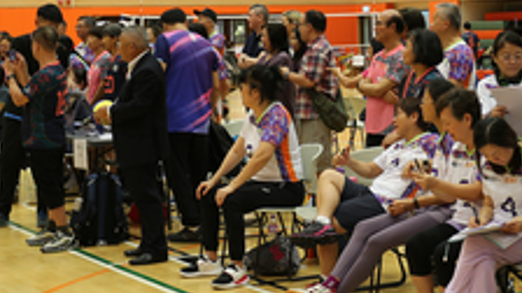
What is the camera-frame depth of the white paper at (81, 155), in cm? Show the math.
Opposite edges: (79, 137), (81, 169)
Real span across the line of sight ≈ 26.1 cm
Apparent span = √((81 - 79)² + (169 - 137)²) = 32 px
Focal length ≈ 1020 px
Depth = focal length × real span / apparent span = 1020 × 26.1 / 32 = 831.9 cm
